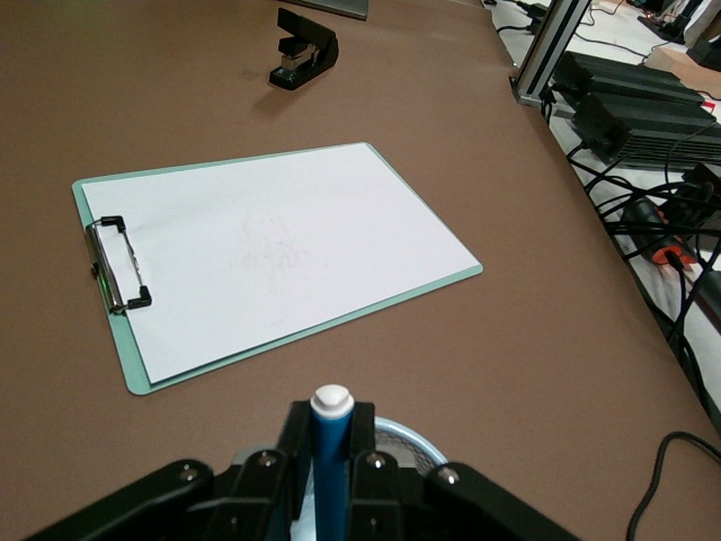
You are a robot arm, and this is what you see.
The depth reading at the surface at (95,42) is 547 millimeters.
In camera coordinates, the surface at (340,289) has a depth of 358 millimeters.
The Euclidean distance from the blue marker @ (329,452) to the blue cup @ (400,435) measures 46 millimeters.
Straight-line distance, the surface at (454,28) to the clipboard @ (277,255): 793 millimeters.
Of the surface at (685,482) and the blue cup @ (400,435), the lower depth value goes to the blue cup @ (400,435).
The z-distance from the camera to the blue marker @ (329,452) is 147 millimeters.
